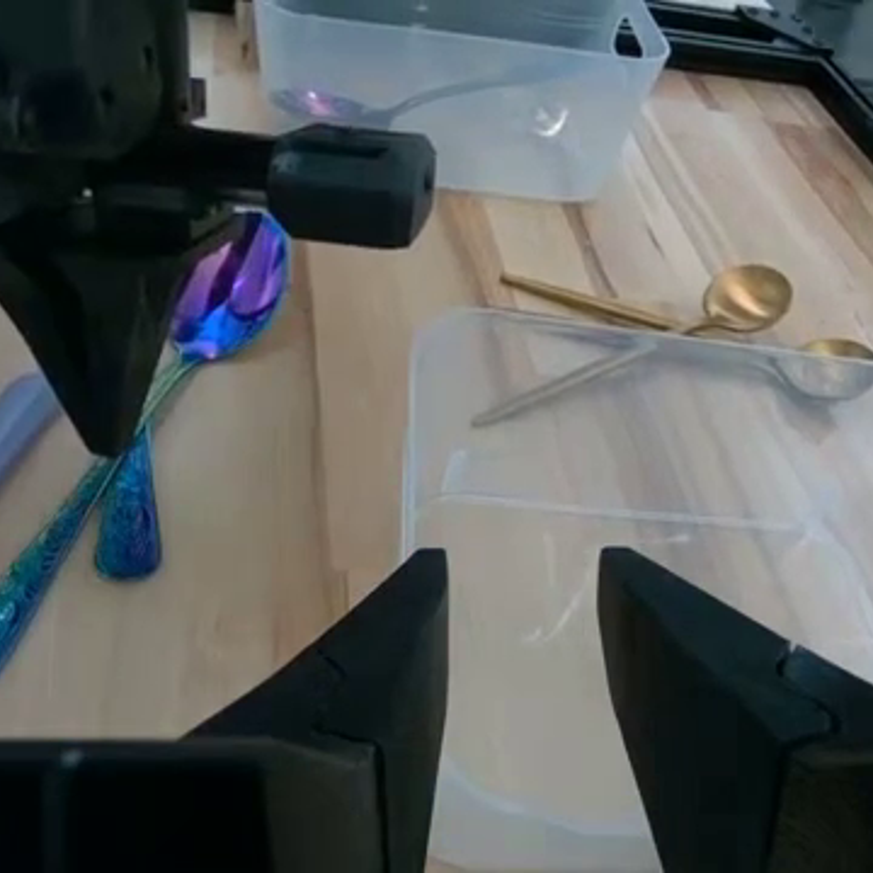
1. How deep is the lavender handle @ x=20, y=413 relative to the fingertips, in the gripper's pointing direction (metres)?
0.156
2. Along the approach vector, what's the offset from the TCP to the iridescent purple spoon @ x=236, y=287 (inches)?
8.0
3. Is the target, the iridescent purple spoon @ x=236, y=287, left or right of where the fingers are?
left
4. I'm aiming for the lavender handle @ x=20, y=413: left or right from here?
left
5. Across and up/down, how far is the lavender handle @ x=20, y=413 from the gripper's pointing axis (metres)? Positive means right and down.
-0.160, 0.029
